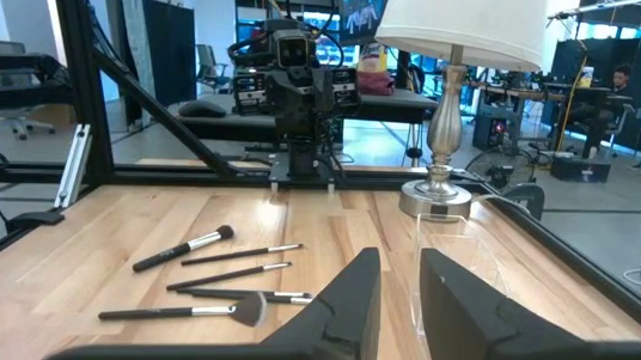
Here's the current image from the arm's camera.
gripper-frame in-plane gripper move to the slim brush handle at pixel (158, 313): 0.211 m to the left / 0.179 m down
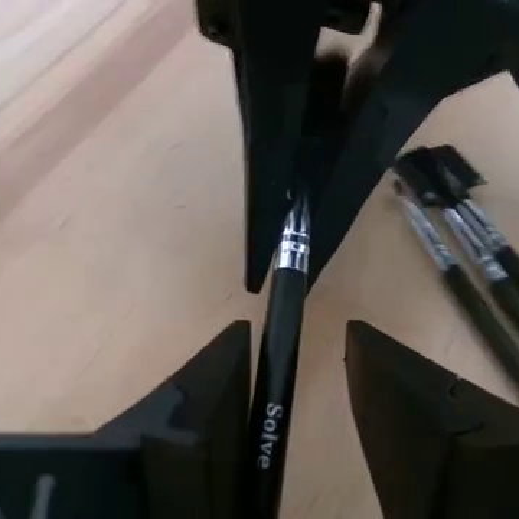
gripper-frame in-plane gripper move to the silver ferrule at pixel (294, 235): 0.001 m to the left / 0.022 m up
